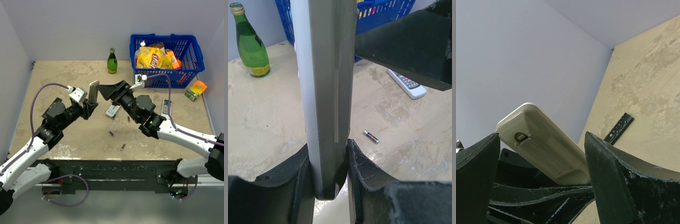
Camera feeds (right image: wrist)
Q: Please check if the fingers are aligned to the remote control seen at (530, 126) within 2 cm.
A: yep
Q: What's the approach distance from the fingertips to the remote control seen at (530, 126)?
A: about 1.0 cm
